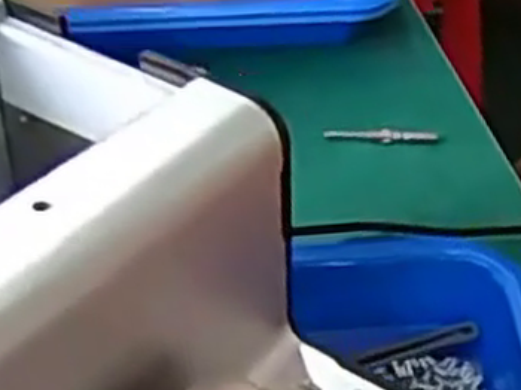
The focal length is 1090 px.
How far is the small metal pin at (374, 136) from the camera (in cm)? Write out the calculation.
Endpoints: (322, 136), (440, 136)
True size ≈ 5.2 cm
Size in pixels = 440 - 322 = 118 px
Depth = focal length · true size / size in pixels = 1090 · 5.2 / 118 = 48.0 cm
